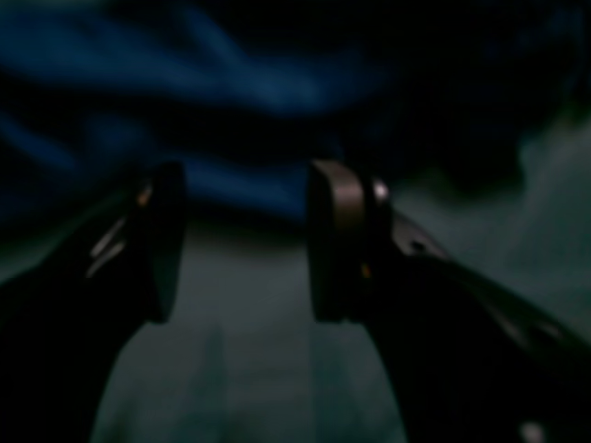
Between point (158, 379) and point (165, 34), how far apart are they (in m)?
0.169

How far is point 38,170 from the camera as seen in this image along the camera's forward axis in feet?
0.517

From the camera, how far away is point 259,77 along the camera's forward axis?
0.196 m

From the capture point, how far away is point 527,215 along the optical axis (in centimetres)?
21.4

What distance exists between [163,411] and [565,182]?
24.1 centimetres

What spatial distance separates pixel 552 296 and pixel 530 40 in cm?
14.9

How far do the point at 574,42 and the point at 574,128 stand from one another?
5.5 centimetres

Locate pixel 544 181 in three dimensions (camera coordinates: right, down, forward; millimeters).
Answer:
(138, -23, 224)

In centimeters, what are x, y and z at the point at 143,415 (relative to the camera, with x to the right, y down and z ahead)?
(-6.0, 7.6, 14.1)

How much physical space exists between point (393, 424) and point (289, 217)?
0.329ft

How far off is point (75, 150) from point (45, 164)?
0.56 inches

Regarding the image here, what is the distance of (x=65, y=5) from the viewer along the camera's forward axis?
0.598 ft

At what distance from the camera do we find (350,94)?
0.677 feet

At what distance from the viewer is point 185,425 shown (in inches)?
5.66

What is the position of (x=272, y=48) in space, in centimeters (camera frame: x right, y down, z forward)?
(-1.3, -9.3, 20.1)

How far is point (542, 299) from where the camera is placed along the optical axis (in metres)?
0.202

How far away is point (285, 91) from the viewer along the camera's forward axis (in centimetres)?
19.7

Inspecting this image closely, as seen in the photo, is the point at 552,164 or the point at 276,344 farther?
the point at 552,164

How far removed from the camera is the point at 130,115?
0.175 meters

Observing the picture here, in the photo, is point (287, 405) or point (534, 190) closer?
point (287, 405)

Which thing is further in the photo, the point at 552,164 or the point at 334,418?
the point at 552,164
